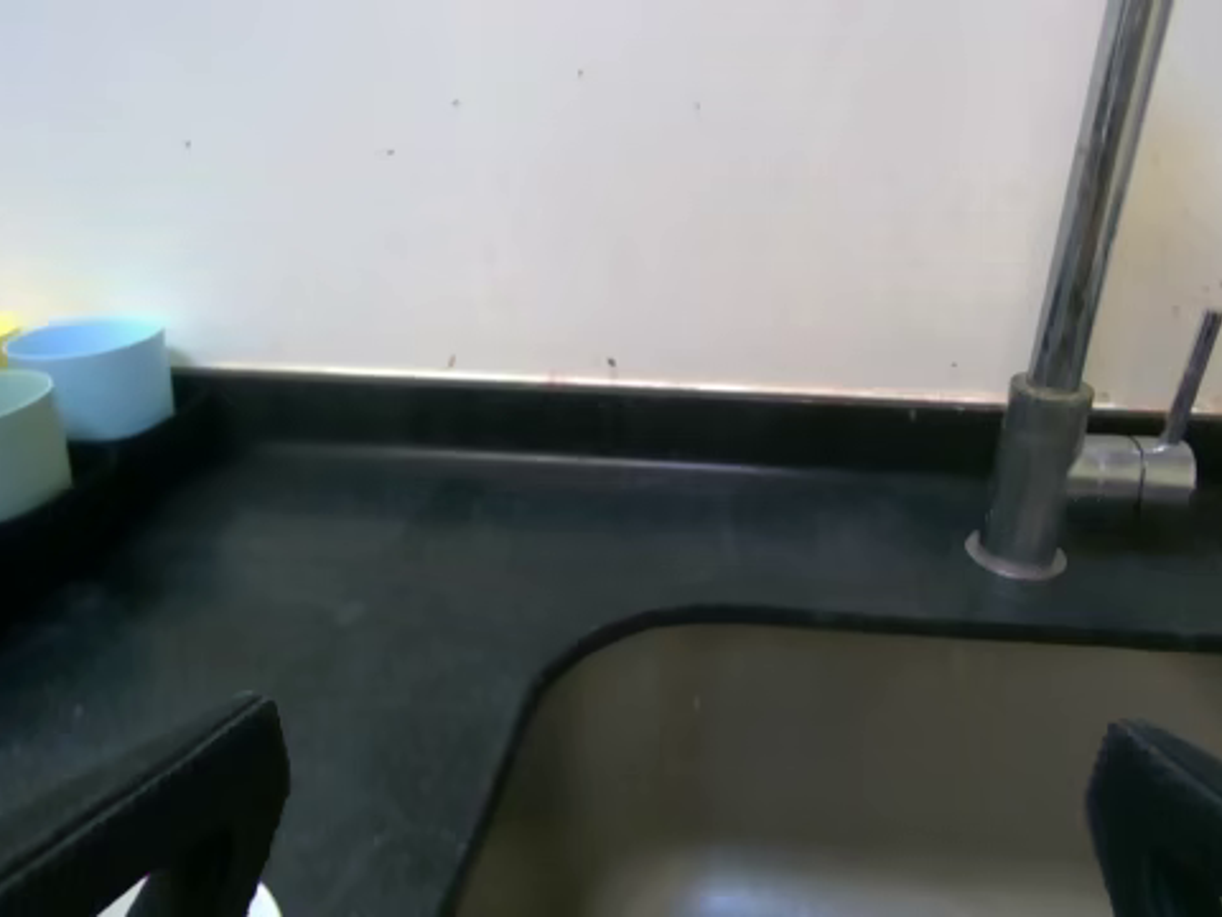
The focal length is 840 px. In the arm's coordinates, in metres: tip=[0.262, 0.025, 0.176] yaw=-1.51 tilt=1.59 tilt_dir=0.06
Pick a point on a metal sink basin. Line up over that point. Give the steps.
Metal sink basin: at (770, 767)
Spot straight below the gripper: below the picture
Gap right in the picture ≈ 0.021 m
Gap up in the picture ≈ 0.147 m
Picture right, in the arm's axes = (cos(yaw), sin(yaw)) = (cos(-1.51), sin(-1.51)) = (0.061, -0.998)
Picture up, in the arm's axes = (-sin(yaw), cos(yaw)) = (0.998, 0.061)
Move = gap right × picture right + gap up × picture up = 0.021 × (0.061, -0.998) + 0.147 × (0.998, 0.061) = (0.148, -0.012) m
Goal = tip + move = (0.262, 0.025) + (0.148, -0.012) = (0.410, 0.013) m
Length of the move = √(0.148² + (-0.012)²) = 0.148 m
Lined up before the move (within 0.02 m)? 0.148 ≥ 0.02, so no
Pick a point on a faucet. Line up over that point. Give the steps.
Faucet: at (1060, 462)
Spot straight below the gripper: below the picture
Gap right in the picture ≈ 0.160 m
Gap up in the picture ≈ 0.269 m
Picture right, in the arm's axes = (cos(yaw), sin(yaw)) = (cos(-1.51), sin(-1.51)) = (0.061, -0.998)
Picture up, in the arm's axes = (-sin(yaw), cos(yaw)) = (0.998, 0.061)
Move = gap right × picture right + gap up × picture up = 0.160 × (0.061, -0.998) + 0.269 × (0.998, 0.061) = (0.278, -0.143) m
Goal = tip + move = (0.262, 0.025) + (0.278, -0.143) = (0.540, -0.118) m
Length of the move = √(0.278² + (-0.143)²) = 0.313 m
Lined up before the move (within 0.02 m)? 0.313 ≥ 0.02, so no
